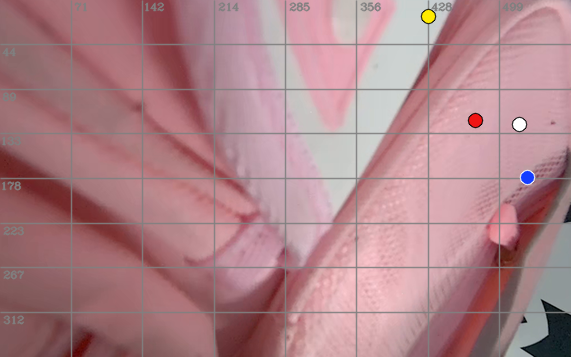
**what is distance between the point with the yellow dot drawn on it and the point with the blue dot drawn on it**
around 10.5 centimetres

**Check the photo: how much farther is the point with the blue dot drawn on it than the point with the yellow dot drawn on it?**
around 7.7 centimetres

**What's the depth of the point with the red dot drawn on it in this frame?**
around 11.2 centimetres

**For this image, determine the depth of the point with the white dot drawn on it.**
around 13.4 centimetres

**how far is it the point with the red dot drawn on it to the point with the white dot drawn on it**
around 3.3 centimetres

